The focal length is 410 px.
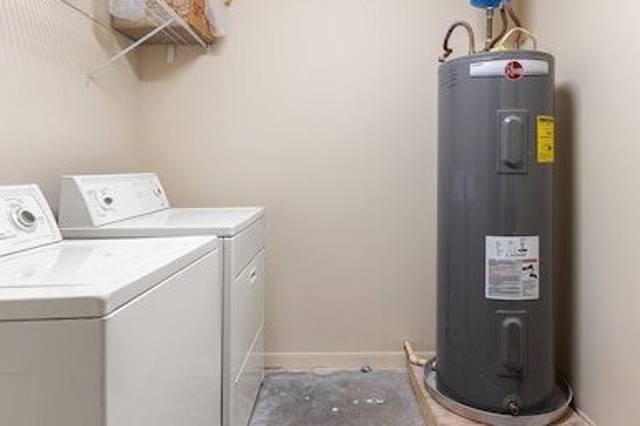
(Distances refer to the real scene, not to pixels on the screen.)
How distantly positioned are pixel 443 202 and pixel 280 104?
3.50 ft

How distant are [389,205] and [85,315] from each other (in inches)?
68.6

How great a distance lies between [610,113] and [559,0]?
68 cm

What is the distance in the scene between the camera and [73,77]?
5.91 feet

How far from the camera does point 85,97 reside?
1.88m

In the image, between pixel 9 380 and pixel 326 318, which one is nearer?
pixel 9 380

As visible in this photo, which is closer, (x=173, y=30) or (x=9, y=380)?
(x=9, y=380)

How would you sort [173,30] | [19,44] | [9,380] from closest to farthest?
[9,380]
[19,44]
[173,30]

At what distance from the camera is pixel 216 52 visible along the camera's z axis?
7.49ft

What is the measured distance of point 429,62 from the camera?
7.06ft

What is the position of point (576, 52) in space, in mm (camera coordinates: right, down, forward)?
(1123, -702, 1612)

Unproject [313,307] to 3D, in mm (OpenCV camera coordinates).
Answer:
(-15, 512, 2347)

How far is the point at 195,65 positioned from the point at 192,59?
0.04 meters

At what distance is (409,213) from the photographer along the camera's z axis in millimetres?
2243

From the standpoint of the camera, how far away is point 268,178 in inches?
91.1

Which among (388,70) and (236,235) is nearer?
(236,235)

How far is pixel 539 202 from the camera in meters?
1.52

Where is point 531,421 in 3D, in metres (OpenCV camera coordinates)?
(0.84, 0.82, 1.57)

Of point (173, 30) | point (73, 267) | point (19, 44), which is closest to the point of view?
point (73, 267)

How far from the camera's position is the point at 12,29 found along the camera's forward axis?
57.4 inches

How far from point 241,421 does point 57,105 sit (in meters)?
1.41

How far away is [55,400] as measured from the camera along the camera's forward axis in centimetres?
70

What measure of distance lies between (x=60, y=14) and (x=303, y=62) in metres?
1.06
